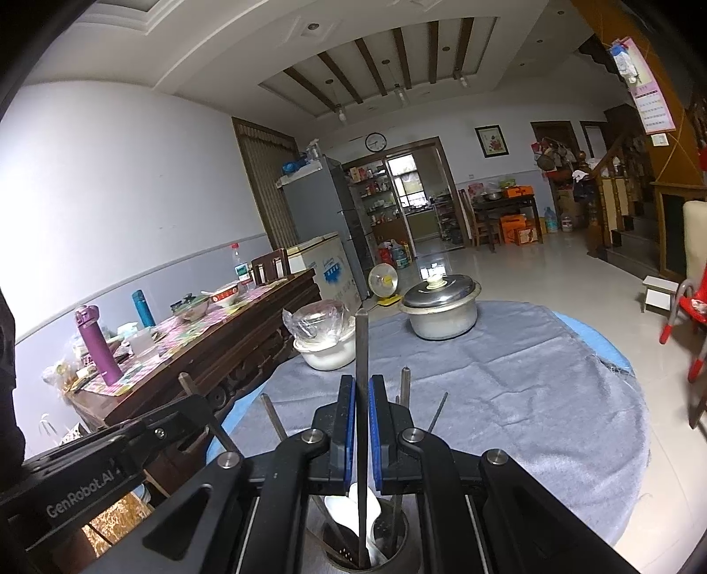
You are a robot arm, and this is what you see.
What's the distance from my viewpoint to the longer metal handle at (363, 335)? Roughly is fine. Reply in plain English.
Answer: Looks like 116 mm.
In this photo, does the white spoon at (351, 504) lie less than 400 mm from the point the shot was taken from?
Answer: Yes
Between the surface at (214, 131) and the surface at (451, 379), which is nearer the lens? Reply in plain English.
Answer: The closer one is the surface at (451, 379).
